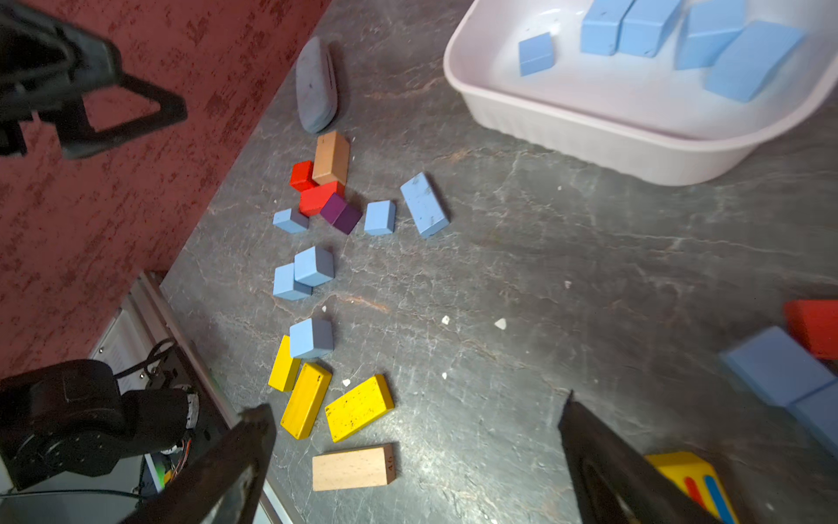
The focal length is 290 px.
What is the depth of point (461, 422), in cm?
23.4
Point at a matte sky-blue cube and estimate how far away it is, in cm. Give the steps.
Pixel: (379, 224)
Edge pixels: (378, 235), (381, 201)
Apparent size = √((381 − 378)² + (235 − 201)²) = 34 px
Physical size ≈ 3.5 cm
Distance = focal length × physical size / apparent size = 290 × 3.5 / 34 = 29.9 cm
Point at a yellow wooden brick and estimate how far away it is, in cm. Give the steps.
Pixel: (365, 405)
Edge pixels: (329, 426), (388, 389)
Apparent size = √((388 − 329)² + (426 − 389)²) = 70 px
Physical size ≈ 6.3 cm
Distance = focal length × physical size / apparent size = 290 × 6.3 / 70 = 26.1 cm
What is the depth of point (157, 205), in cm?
51.8
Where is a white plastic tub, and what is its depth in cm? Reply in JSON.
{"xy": [621, 112], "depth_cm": 25.0}
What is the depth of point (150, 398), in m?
0.321
